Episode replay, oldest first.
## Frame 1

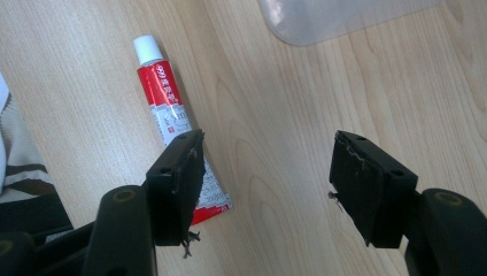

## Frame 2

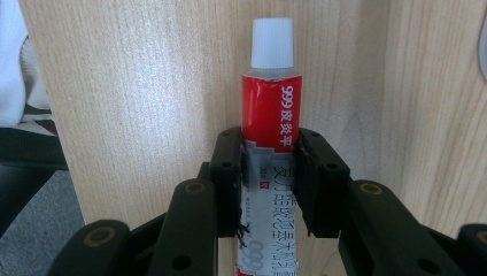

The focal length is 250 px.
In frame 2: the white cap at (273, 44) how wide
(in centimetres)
about 1.1 cm
